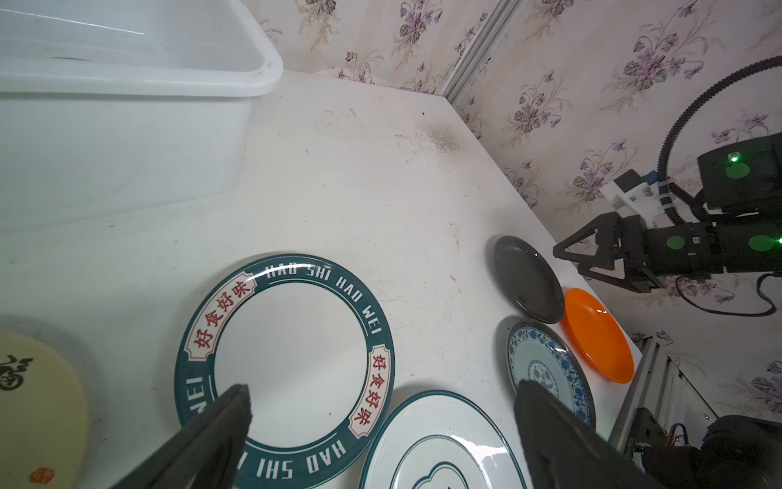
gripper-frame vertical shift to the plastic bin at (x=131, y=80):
Up: 3.7 inches.
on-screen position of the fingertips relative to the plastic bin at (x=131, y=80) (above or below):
Below.
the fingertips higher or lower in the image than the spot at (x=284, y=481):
Higher.
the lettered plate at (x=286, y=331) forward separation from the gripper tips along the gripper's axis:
5.0 inches.
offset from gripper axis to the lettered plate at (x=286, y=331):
Left: 3.6 inches and down: 3.8 inches.
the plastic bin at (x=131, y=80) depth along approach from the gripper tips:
4.3 inches.
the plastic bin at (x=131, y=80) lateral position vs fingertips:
Left: 5.5 inches.
